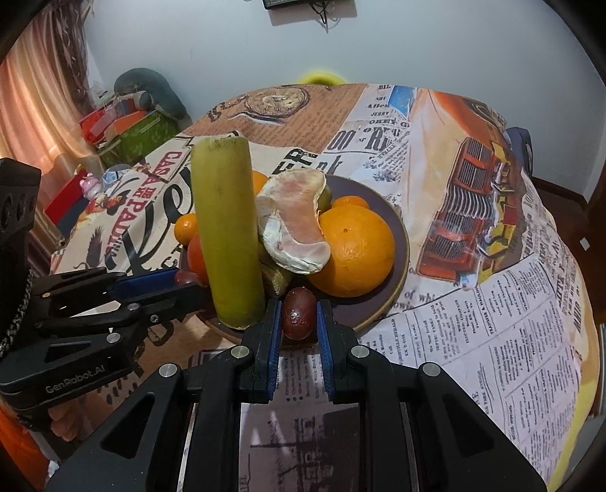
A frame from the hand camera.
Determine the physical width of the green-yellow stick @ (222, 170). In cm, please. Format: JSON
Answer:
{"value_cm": 3.1}
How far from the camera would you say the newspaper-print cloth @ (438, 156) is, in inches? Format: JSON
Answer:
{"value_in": 9.2}
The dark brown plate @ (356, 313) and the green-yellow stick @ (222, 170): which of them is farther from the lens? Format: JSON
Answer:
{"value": "dark brown plate"}
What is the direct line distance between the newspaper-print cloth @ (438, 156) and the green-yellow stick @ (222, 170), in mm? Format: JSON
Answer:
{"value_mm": 259}
